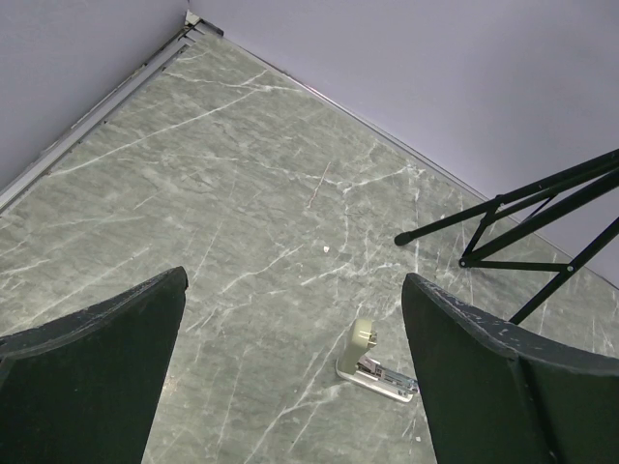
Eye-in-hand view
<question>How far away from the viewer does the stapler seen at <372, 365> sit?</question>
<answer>0.427 m</answer>
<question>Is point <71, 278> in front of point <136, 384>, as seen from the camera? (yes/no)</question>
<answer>No</answer>
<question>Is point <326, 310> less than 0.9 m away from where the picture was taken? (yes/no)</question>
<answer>Yes</answer>
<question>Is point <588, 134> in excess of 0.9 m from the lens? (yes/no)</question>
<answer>No</answer>
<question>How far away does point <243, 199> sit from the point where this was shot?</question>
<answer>0.501 m</answer>
